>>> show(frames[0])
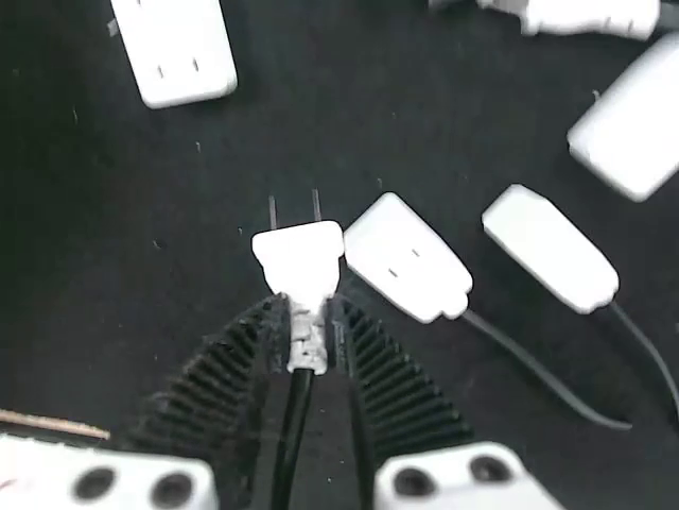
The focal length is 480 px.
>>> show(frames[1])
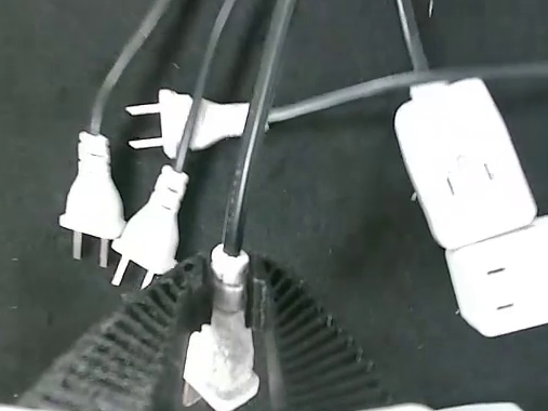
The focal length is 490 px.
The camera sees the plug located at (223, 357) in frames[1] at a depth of 13.4 centimetres.
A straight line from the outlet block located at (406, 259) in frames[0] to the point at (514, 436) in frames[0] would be 13.2 centimetres long.
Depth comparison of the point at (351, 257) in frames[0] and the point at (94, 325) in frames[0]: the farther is the point at (94, 325) in frames[0].
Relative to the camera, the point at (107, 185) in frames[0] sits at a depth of 19.3 centimetres.
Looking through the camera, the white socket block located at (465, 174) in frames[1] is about 15.9 centimetres away.
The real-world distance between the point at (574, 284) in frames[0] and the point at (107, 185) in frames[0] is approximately 18.4 centimetres.
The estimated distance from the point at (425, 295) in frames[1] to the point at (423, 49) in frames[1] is 8.8 centimetres.
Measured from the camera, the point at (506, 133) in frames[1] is 16.0 centimetres away.
